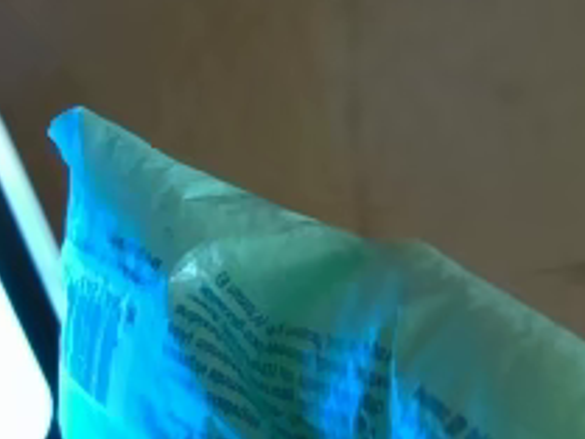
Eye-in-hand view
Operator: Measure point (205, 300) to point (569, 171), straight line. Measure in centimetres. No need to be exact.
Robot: about 12 centimetres
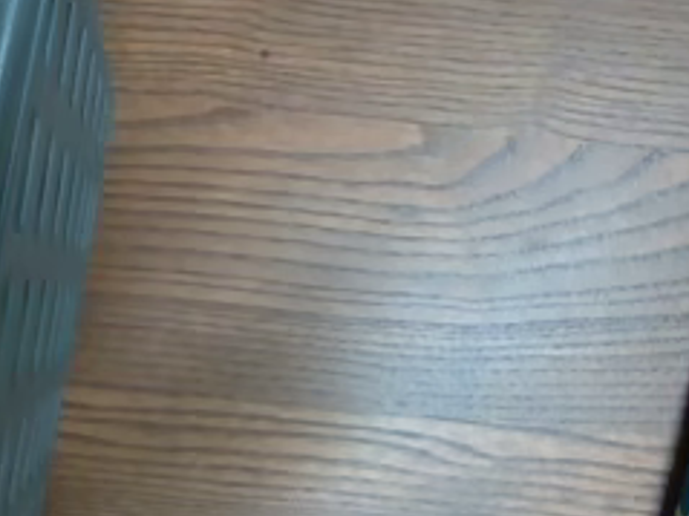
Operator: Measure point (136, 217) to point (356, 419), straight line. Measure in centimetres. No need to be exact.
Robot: about 12 centimetres
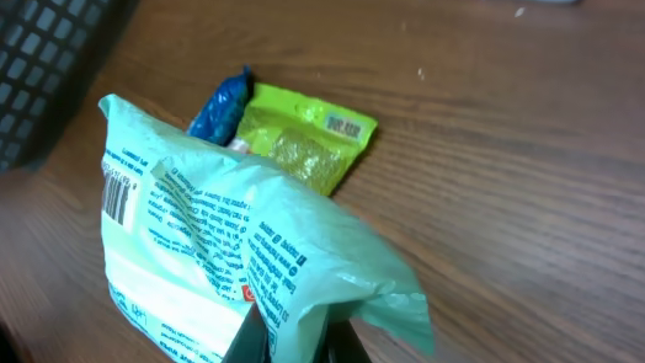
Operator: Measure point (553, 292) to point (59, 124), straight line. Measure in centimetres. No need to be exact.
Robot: about 62 centimetres
